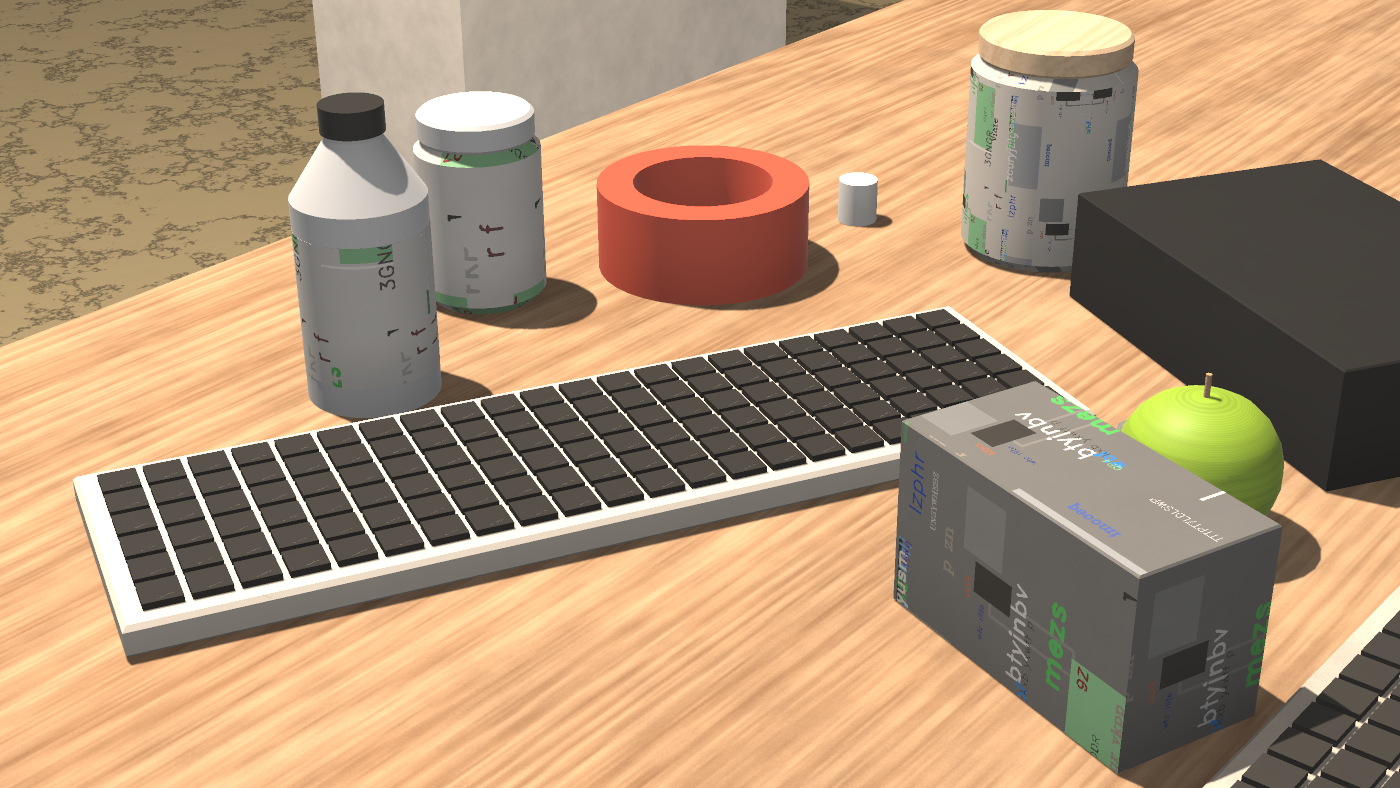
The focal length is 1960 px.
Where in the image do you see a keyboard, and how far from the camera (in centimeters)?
(520, 475), 83.3 centimeters

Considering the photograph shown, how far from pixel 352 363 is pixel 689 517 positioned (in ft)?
0.62

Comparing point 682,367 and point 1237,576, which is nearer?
point 1237,576

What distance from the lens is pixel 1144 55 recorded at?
1422 millimetres

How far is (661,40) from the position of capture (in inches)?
141.58

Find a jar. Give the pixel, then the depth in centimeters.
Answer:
(1044,132), 102.5 centimeters

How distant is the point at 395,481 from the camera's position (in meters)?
0.83

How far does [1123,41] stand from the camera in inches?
40.35

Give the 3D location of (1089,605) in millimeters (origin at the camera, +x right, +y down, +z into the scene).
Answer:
(132, 72, 664)

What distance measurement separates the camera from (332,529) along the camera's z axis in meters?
0.79

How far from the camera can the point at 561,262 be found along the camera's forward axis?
1082 millimetres

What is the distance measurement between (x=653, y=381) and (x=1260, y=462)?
0.919 feet

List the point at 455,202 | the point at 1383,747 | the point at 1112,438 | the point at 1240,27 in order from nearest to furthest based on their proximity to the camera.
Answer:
the point at 1383,747 < the point at 1112,438 < the point at 455,202 < the point at 1240,27

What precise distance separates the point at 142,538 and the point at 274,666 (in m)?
0.09

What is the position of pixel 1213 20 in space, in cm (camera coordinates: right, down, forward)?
(39.5, -28.7, 150.3)

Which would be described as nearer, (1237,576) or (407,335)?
(1237,576)

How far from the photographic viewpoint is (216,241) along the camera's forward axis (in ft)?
11.87

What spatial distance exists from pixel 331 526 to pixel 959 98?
2.240 feet

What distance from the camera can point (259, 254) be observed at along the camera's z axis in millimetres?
1094
